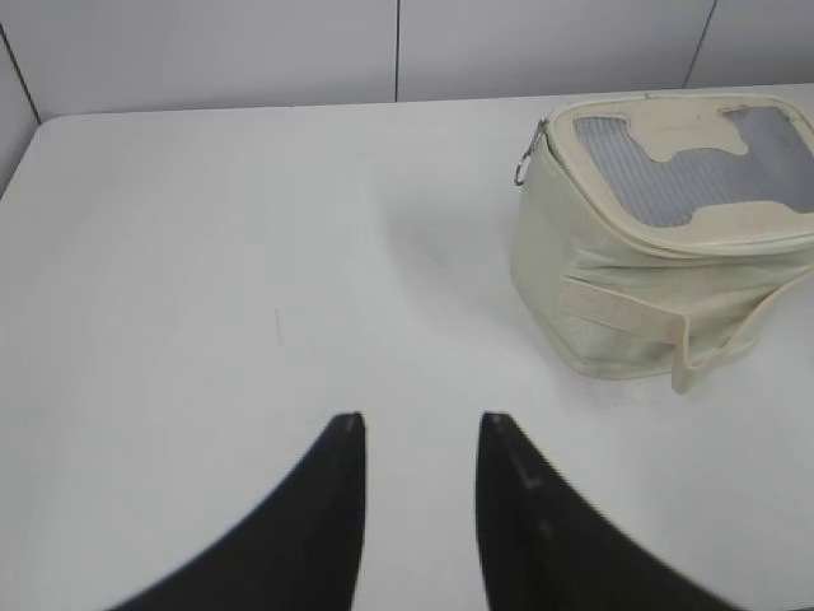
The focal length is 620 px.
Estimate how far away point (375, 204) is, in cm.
59.2
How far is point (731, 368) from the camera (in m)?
0.46
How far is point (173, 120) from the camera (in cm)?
69.2
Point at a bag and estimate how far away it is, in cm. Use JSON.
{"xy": [636, 307], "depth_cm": 39.0}
